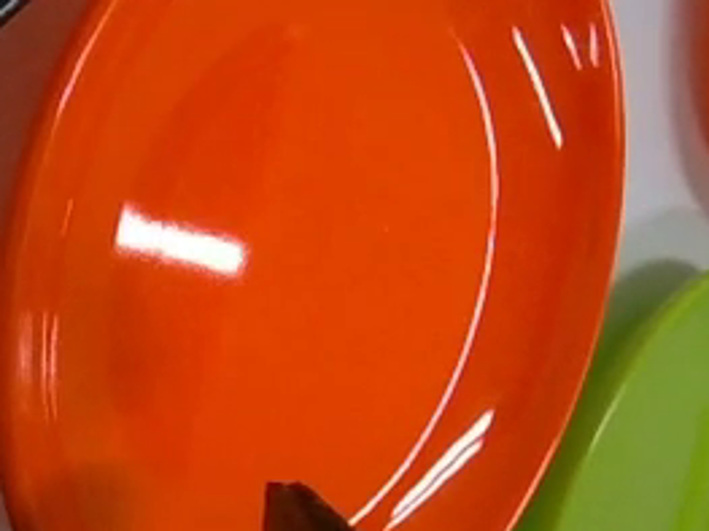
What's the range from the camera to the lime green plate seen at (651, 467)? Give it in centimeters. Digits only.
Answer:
30.6
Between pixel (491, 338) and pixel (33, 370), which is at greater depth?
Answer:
pixel (491, 338)
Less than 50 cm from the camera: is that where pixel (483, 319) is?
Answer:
yes
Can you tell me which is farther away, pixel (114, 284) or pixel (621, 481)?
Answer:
pixel (621, 481)
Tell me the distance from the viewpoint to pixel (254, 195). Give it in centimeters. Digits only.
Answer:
16.8
